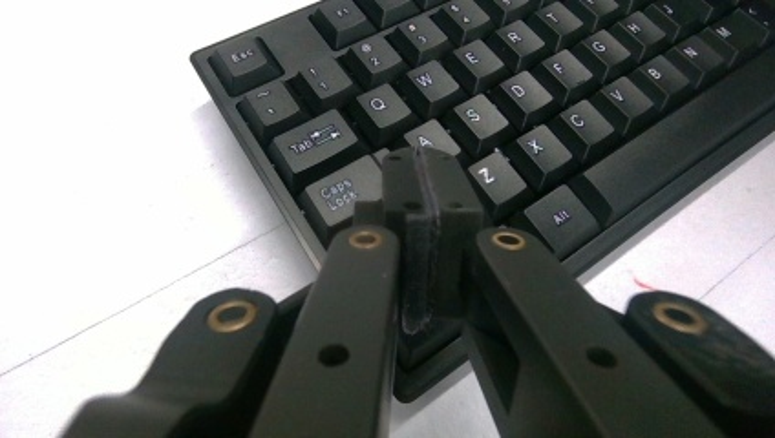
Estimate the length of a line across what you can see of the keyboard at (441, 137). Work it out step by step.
Physical span: about 17.4 cm
Edges: (236, 137), (761, 137)
Apparent span = 761 - 236 = 525 px
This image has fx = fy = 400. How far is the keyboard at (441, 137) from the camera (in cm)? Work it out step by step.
Depth = focal length * physical span / apparent span = 400 * 17.4 / 525 = 13.3 cm
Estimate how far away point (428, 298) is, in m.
0.08
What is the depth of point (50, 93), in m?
0.14
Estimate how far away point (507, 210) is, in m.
0.12
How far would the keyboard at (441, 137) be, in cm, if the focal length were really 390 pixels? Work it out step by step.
Depth = focal length * physical span / apparent span = 390 * 17.4 / 525 = 12.9 cm
